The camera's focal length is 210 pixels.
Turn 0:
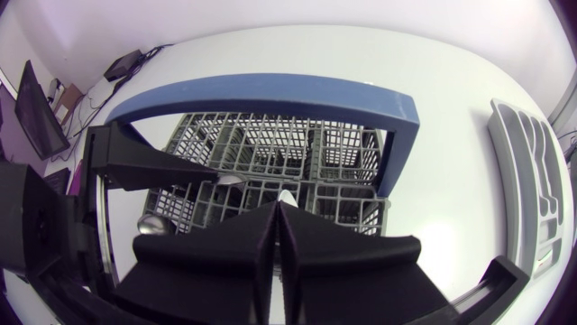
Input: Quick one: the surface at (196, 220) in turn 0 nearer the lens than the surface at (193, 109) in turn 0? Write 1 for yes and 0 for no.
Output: 0
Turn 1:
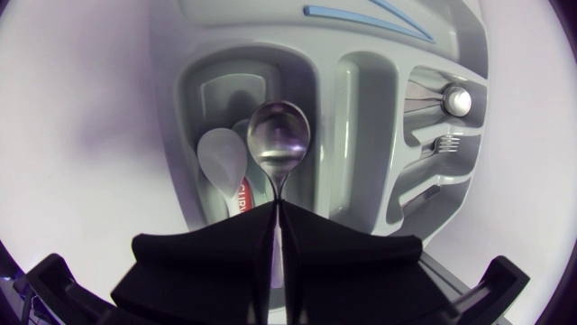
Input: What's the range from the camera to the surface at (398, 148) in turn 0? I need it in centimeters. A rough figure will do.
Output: Approx. 8 centimeters.
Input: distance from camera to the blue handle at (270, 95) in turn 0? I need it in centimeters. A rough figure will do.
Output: Approx. 7 centimeters.
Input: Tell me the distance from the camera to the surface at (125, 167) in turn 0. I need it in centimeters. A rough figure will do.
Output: Approx. 10 centimeters.
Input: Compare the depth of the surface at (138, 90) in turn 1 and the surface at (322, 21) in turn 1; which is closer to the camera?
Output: The surface at (138, 90) in turn 1.
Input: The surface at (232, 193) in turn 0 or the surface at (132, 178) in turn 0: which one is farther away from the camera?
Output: The surface at (232, 193) in turn 0.
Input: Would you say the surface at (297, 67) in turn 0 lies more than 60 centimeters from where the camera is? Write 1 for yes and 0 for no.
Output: 0
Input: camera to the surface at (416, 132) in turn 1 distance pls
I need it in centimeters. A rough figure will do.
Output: Approx. 15 centimeters.
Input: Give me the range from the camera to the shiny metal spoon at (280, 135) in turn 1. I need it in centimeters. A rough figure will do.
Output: Approx. 9 centimeters.
